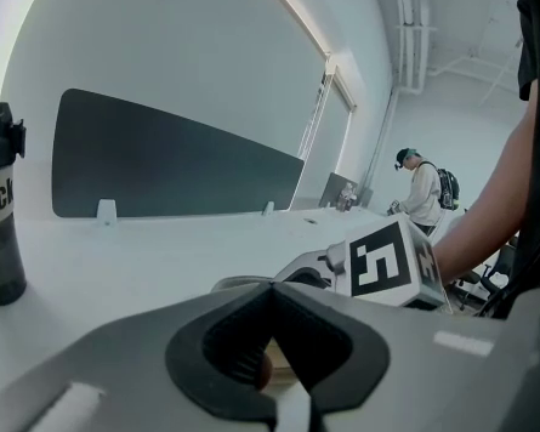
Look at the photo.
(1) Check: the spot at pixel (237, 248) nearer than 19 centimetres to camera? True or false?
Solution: false
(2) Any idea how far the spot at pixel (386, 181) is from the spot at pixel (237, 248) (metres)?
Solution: ~2.98 metres
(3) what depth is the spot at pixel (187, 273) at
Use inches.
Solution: ~12 inches
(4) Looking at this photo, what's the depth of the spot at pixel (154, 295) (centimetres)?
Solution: ~23 centimetres
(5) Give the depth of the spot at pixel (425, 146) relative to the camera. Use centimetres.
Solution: ~221 centimetres
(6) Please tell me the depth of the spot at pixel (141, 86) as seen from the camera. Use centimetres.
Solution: ~36 centimetres
